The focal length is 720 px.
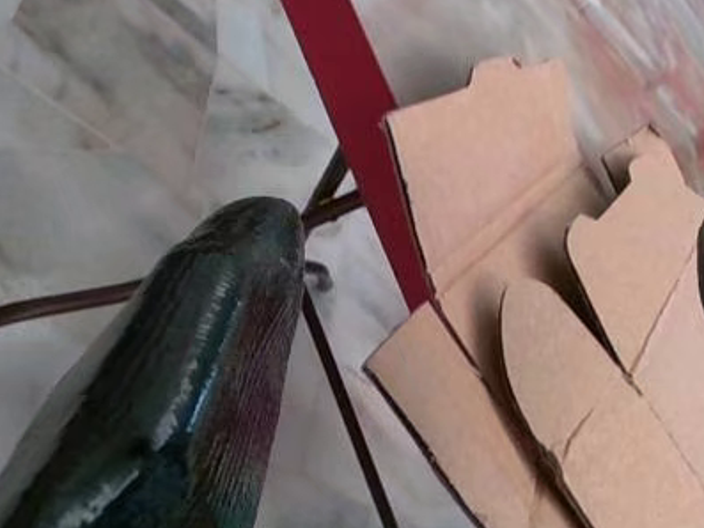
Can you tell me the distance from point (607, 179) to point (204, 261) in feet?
0.49

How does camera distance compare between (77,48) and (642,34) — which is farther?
(77,48)

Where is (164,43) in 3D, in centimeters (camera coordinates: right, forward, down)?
(-30.6, 116.5, -35.9)

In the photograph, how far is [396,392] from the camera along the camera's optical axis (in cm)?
11.6

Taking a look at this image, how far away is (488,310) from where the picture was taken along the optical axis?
4.98 inches

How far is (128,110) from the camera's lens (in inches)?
41.41

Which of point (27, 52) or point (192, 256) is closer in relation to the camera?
point (192, 256)

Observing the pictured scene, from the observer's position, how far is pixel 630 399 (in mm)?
136

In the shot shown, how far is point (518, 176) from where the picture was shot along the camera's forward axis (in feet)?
0.52

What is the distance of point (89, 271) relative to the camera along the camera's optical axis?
906mm

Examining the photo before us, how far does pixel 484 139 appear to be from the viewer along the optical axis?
6.13 inches

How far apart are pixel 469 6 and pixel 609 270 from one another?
0.11 metres

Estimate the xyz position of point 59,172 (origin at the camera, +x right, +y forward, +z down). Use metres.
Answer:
(-0.378, 0.938, -0.119)

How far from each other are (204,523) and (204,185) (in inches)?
41.51

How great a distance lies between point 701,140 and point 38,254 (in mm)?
774

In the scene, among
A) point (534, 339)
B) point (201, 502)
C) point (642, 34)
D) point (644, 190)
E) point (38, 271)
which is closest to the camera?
point (201, 502)

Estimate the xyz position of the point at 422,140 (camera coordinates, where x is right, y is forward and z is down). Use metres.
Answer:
(0.014, 0.140, -0.024)

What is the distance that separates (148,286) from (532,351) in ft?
0.25

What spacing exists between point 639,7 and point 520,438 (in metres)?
0.32

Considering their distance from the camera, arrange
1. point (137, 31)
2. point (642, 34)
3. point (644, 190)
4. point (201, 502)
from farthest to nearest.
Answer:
point (137, 31), point (642, 34), point (644, 190), point (201, 502)

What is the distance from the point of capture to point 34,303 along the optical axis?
2.478 feet

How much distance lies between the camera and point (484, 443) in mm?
118

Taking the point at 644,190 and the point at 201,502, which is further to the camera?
the point at 644,190
